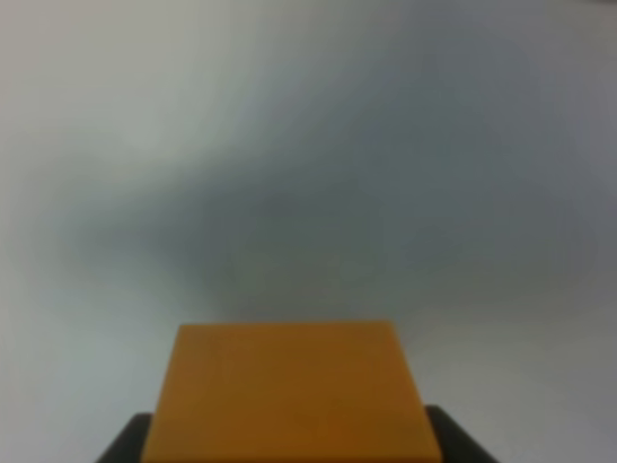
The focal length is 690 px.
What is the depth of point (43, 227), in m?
0.174
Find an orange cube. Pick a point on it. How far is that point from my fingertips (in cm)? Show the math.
Where the fingertips would meet: pixel (272, 443), depth: about 12.0 cm
Orange cube: pixel (292, 435), depth: about 10.7 cm
Ahead = object depth - fingertip depth = 10.7 - 12.0 = -1.3 cm
Right of the fingertips: about 0.3 cm
Down from the fingertips: about -0.4 cm
Straight-line distance = sqrt(ahead^2 + right^2 + down^2) = sqrt((-1.3)^2 + 0.3^2 + (-0.4)^2) = 1.4 cm
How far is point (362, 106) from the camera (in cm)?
15.8
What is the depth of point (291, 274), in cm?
17.2
